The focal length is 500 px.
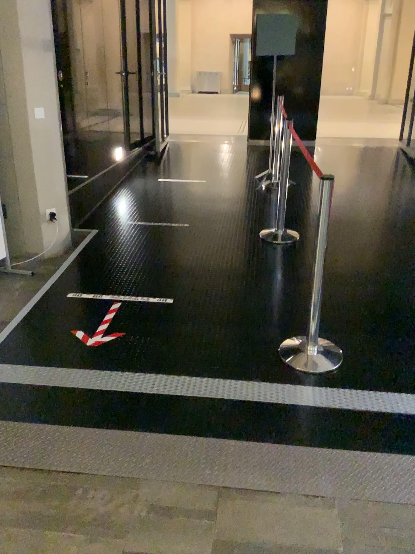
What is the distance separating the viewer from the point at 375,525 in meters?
1.86

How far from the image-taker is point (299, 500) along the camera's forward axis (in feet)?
6.45

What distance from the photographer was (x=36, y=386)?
257 cm

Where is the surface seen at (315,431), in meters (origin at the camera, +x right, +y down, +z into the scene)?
(0.49, 0.70, 2.29)

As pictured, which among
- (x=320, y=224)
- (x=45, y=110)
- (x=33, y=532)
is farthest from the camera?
(x=45, y=110)

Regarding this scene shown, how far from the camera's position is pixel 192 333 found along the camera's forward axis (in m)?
3.04

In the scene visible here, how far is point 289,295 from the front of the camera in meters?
3.45

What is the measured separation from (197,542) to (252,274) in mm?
2216

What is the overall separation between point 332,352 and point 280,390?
48 centimetres

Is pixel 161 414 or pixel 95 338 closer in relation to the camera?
pixel 161 414

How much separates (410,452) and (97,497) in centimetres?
132

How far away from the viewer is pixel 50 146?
415 cm

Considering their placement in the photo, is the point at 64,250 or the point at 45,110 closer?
the point at 45,110

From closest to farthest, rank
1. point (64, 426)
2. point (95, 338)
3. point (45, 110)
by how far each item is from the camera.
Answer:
1. point (64, 426)
2. point (95, 338)
3. point (45, 110)

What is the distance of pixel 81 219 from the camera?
16.3 feet

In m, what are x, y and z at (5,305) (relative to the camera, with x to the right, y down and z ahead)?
(-1.42, 0.20, 3.55)

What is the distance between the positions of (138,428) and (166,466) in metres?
0.26

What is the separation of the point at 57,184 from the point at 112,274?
1055 mm

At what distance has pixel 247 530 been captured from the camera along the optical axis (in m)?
1.84

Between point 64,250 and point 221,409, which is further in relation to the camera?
point 64,250

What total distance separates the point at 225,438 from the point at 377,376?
0.93m

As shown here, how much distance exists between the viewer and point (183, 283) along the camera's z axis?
3666 millimetres

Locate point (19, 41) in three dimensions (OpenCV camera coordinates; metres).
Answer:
(-1.39, -1.74, 3.69)
